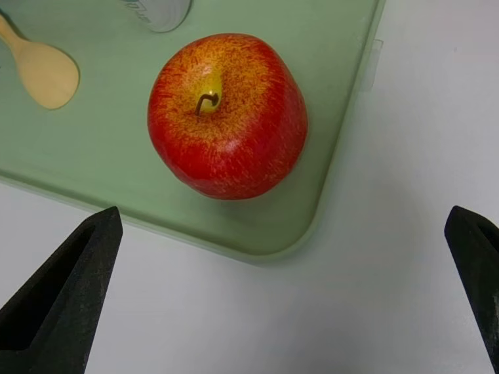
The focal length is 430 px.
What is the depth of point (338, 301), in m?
0.231
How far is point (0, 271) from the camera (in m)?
0.318
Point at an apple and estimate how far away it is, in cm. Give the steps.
Pixel: (227, 114)
Edge pixels: (181, 48), (273, 187)
Size in pixels = sqrt((273 - 181)^2 + (187 - 48)^2) = 167 px
Physical size: about 8.0 cm
Depth = focal length * physical size / size in pixels = 430 * 8.0 / 167 = 20.6 cm
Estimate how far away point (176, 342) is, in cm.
26.2
